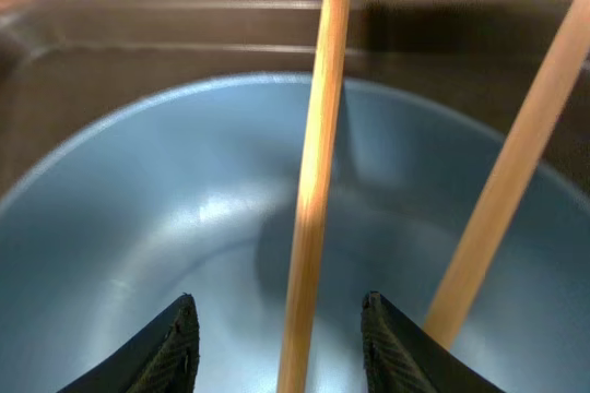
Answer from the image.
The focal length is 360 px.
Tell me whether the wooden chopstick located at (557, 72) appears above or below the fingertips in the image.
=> above
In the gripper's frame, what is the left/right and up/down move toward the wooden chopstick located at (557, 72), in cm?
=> right by 6.4 centimeters / up by 6.3 centimeters
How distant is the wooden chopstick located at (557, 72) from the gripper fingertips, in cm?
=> around 9.1 centimeters
